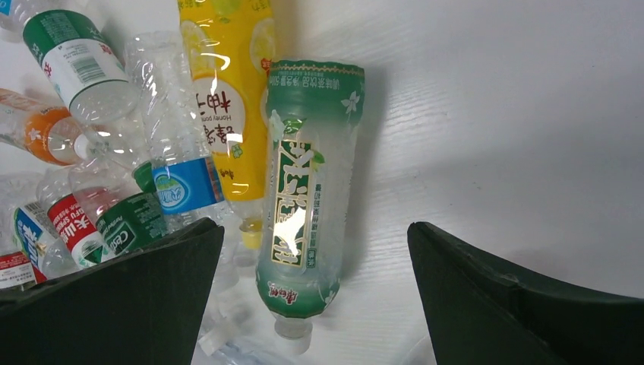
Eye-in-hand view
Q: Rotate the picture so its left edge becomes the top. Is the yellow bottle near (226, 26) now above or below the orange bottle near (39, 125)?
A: below
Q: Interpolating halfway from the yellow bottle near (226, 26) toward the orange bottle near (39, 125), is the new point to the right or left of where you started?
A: left
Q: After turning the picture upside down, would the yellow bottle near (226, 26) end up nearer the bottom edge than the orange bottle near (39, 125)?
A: yes
